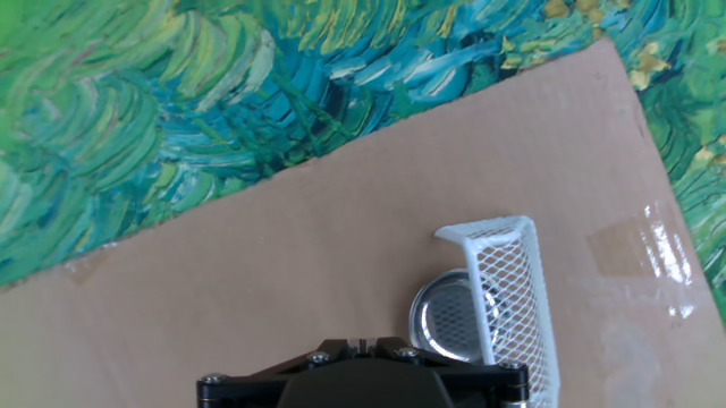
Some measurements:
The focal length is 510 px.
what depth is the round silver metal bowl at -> 12.1 inches
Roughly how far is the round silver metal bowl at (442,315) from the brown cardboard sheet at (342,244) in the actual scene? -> 2.9 inches
